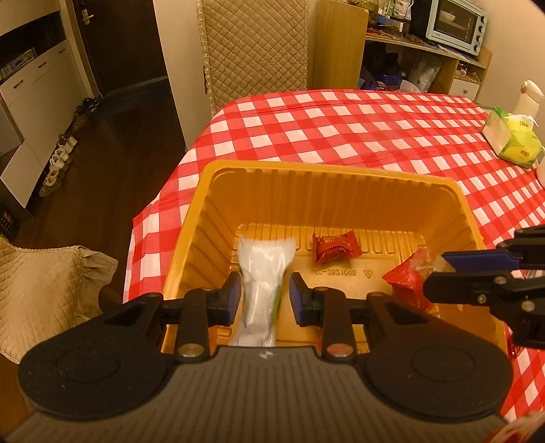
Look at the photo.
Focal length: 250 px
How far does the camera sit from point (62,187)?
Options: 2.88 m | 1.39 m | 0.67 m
1.39 m
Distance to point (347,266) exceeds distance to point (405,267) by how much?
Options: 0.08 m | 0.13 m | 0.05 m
0.05 m
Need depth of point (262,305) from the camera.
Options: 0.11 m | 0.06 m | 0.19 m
0.19 m
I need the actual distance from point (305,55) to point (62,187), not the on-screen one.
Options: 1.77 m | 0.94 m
1.77 m
